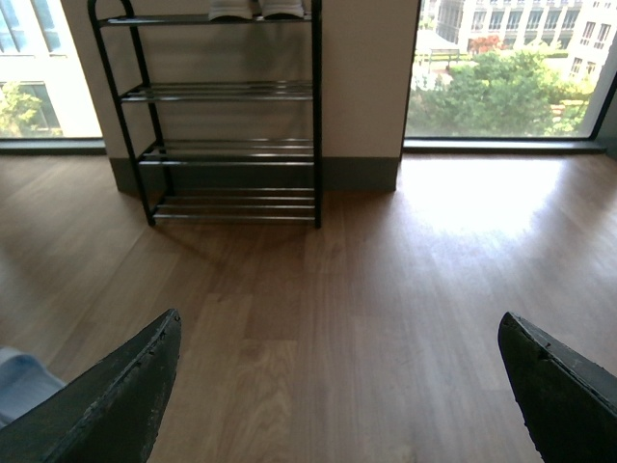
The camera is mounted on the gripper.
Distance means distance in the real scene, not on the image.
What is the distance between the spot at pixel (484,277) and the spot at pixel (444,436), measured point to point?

41.8 centimetres

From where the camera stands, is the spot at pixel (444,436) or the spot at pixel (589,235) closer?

the spot at pixel (444,436)

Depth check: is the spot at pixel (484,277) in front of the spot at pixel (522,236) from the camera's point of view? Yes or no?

yes

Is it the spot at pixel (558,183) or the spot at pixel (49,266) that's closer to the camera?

the spot at pixel (49,266)

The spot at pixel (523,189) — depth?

127.2 centimetres

